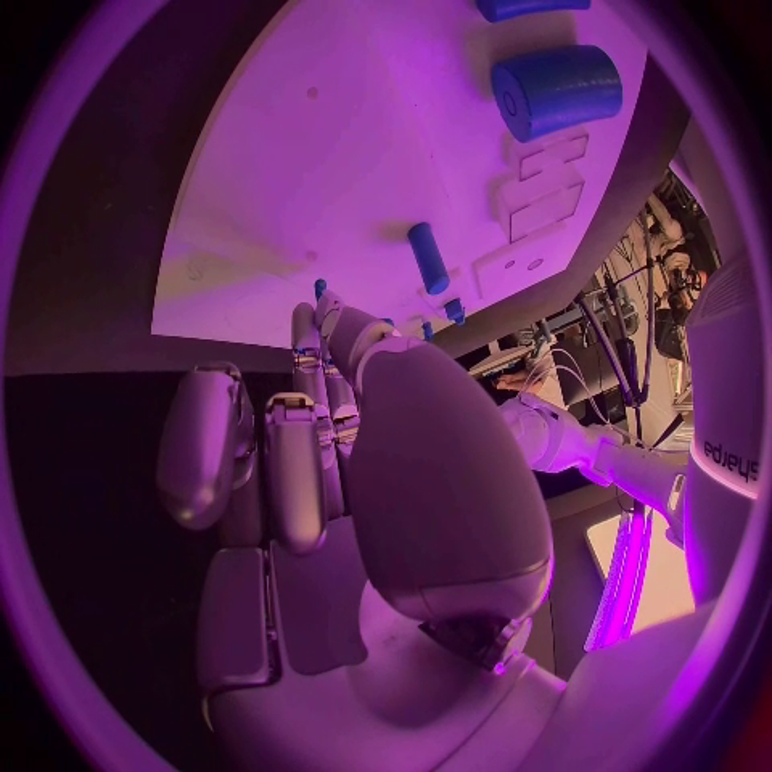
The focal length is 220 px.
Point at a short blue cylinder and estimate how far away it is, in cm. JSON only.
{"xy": [435, 277], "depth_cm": 12.2}
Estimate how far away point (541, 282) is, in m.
0.309
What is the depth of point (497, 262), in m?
0.200
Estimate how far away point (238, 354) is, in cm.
23.4
